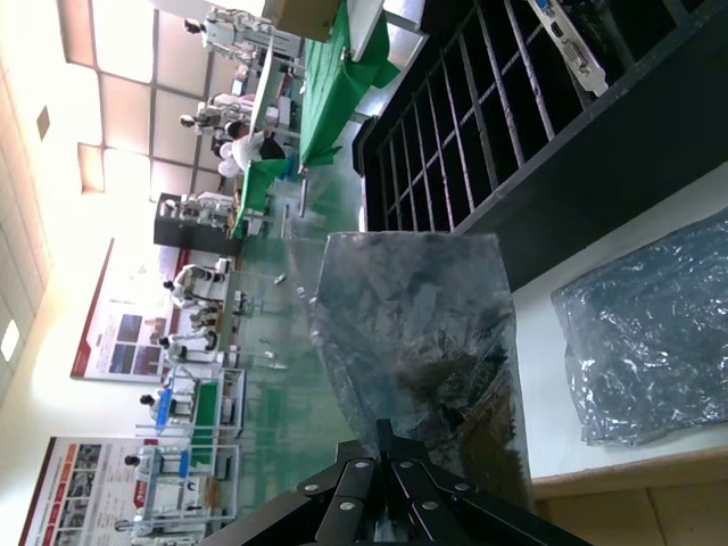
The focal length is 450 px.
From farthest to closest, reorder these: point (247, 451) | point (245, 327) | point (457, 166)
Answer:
1. point (245, 327)
2. point (247, 451)
3. point (457, 166)

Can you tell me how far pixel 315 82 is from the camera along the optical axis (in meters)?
2.014

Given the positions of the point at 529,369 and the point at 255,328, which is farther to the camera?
the point at 255,328

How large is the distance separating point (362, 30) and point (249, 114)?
448.6 cm

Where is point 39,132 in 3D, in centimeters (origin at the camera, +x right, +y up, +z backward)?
(-437.0, 188.0, -599.5)

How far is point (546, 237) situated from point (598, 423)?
192mm

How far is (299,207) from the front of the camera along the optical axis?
5.095 metres

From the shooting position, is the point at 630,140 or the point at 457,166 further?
the point at 457,166

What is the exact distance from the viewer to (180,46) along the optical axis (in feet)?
20.107

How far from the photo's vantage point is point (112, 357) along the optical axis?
6798 mm

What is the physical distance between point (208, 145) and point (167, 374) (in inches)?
148.55

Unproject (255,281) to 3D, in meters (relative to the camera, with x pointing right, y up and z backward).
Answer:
(-1.574, -0.159, -6.669)

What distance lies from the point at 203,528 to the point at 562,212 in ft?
21.837

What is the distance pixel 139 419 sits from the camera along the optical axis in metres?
6.595

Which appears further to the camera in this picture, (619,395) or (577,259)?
(577,259)

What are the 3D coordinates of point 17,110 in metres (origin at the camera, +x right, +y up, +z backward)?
(-4.211, 1.962, -5.414)

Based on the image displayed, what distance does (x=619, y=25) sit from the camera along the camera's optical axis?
0.362 m

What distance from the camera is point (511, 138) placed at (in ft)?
1.673

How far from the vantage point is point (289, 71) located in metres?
5.599

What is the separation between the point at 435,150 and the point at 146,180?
8313mm

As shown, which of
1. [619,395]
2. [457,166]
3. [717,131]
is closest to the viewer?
[717,131]

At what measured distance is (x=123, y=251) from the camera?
749.1cm

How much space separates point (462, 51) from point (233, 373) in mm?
6467
